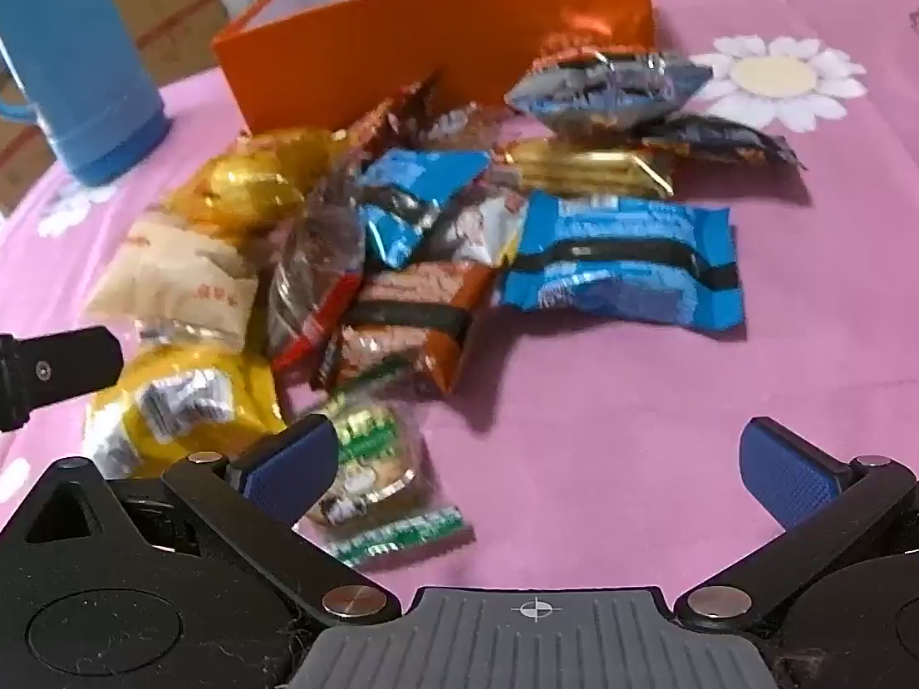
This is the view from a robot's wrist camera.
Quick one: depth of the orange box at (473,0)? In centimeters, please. 33.6 centimeters
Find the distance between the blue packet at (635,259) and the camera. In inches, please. 9.8 inches
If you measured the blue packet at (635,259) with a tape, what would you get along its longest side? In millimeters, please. 94 millimeters
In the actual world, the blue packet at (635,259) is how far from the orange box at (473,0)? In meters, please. 0.194 meters
